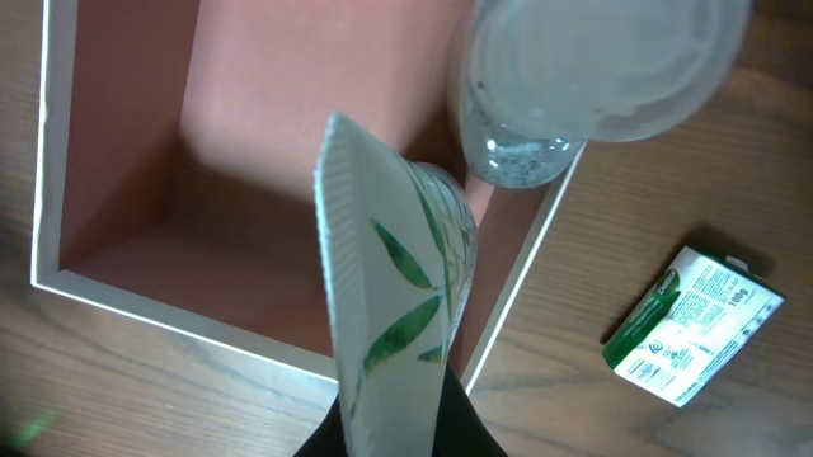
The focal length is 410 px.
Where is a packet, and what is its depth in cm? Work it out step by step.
Pixel: (706, 305)
Opposite edges: (640, 386), (741, 264)
Span in the image = √((741 - 640)² + (386 - 264)²) = 158 px
Physical span ≈ 8.9 cm
Distance from the camera = focal length × physical span / span in the image = 410 × 8.9 / 158 = 23.1 cm
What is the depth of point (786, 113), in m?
0.221
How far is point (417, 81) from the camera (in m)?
0.226
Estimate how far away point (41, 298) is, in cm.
28.1
